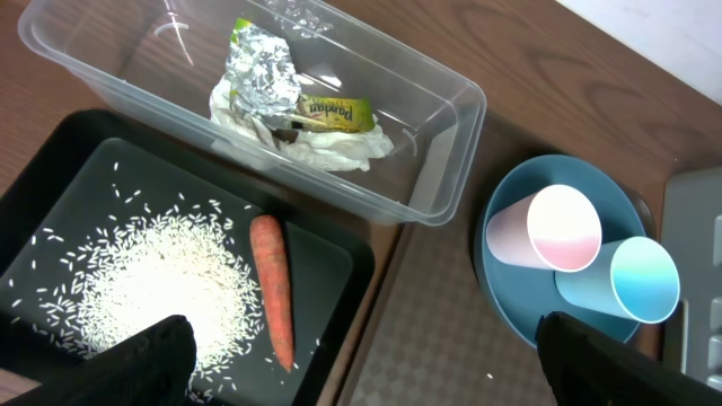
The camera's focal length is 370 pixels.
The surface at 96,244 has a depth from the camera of 11.7 in.
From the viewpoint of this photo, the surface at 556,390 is 3.4 in away.
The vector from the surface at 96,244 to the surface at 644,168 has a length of 24.3 in.
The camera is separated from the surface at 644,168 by 18.7 in.
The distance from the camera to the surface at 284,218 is 13.5 in.
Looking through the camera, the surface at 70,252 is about 11.5 in away.
